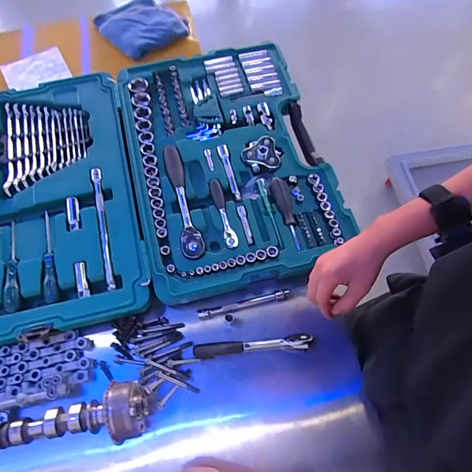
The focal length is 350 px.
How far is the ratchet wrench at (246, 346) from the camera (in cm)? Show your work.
Edges: (192, 352), (313, 341)
Real size parallel to the image plane ≈ 20.5 cm
Size in the image = √((313 − 192)² + (352 − 341)²) = 121 px
Distance from the camera = focal length × real size / size in the image = 350 × 20.5 / 121 = 59.3 cm
